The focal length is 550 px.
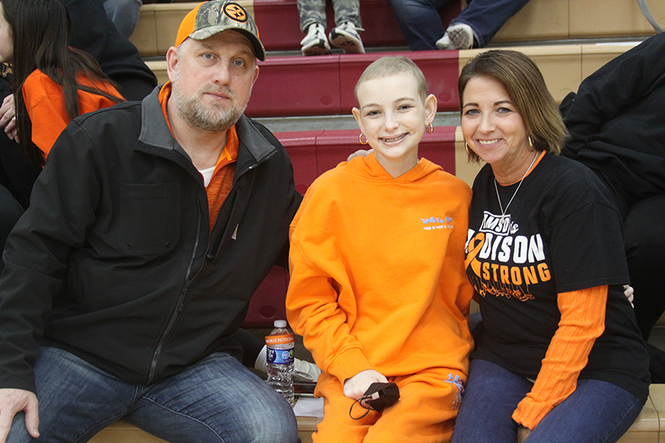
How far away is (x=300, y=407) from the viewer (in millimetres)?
1516

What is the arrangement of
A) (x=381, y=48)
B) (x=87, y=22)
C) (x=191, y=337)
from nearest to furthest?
(x=191, y=337), (x=87, y=22), (x=381, y=48)

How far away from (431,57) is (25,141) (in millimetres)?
1589

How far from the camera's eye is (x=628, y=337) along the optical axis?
1.22 m

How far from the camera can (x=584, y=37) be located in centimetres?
271

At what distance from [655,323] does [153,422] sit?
1520mm

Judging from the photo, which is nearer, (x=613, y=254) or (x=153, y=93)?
(x=613, y=254)

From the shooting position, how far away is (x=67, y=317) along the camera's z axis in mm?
1310

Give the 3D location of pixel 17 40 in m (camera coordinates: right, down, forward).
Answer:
(-0.96, -0.55, 1.69)

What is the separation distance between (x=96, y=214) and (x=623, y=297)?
124 centimetres

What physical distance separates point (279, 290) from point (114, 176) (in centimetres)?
73

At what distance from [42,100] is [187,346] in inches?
34.3

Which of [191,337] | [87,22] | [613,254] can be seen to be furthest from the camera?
[87,22]

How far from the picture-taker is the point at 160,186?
1.35m

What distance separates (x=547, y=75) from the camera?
233 cm

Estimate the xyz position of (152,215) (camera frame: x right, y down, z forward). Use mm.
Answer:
(-439, -14, 1345)

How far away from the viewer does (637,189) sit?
1617 millimetres

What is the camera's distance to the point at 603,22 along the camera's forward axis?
266cm

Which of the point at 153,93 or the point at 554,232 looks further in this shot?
the point at 153,93

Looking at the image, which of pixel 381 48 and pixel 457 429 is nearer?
pixel 457 429

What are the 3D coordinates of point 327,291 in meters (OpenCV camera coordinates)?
(-0.01, 0.17, 1.38)

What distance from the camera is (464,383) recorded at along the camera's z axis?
52.0 inches

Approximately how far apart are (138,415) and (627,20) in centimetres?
270
